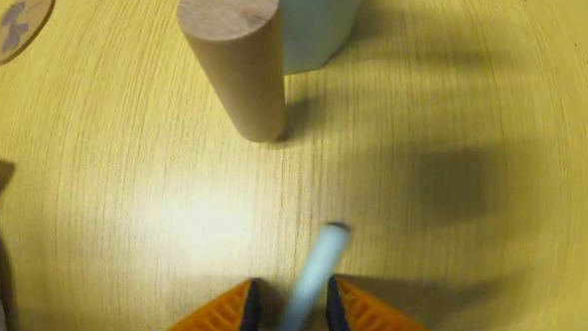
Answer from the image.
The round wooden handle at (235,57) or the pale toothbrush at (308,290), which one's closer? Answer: the round wooden handle
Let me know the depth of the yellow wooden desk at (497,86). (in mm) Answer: 154 millimeters
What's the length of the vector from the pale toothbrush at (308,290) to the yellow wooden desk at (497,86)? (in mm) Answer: 162 millimeters
